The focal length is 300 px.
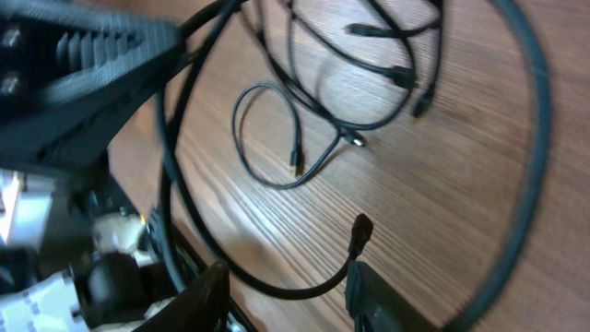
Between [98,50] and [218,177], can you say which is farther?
[218,177]

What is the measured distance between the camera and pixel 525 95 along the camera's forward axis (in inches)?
9.44

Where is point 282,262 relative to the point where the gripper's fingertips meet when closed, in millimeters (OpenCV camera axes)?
(-12, 89, 285)

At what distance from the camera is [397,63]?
0.304 metres

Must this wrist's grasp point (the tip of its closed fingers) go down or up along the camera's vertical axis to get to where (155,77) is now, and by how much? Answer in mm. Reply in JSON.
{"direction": "up", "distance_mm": 73}

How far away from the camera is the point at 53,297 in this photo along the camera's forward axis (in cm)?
32.9

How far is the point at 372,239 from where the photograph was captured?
0.311 m

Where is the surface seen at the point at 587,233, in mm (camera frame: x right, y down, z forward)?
(215, 50, 215)

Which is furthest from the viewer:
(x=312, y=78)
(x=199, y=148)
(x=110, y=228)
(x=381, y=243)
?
(x=110, y=228)

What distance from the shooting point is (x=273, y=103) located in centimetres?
40.2

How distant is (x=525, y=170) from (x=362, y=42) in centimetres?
19.8

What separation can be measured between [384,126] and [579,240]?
0.573 ft

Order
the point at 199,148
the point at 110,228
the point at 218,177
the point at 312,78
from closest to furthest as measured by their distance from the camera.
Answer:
the point at 312,78, the point at 218,177, the point at 199,148, the point at 110,228

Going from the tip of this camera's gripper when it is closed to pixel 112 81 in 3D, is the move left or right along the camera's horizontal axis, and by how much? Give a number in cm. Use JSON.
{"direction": "left", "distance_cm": 7.1}

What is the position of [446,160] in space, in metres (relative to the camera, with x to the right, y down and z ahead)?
(0.142, -0.004, 0.273)

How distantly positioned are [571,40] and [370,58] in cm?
16.1

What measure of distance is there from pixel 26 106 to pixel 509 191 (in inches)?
12.21

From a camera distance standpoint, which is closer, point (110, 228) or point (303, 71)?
point (303, 71)

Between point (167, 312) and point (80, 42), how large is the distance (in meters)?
0.122

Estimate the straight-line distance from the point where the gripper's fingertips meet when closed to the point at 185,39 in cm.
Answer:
10.4

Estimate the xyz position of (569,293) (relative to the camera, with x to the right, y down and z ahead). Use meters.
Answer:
(0.205, 0.095, 0.219)

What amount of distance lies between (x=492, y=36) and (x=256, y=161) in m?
0.293

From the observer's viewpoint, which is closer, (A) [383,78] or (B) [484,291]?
(B) [484,291]

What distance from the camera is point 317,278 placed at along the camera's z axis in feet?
1.142

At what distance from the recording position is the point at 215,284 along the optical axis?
0.253ft

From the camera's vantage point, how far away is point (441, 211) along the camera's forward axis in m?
0.273

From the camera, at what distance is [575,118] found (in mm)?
222
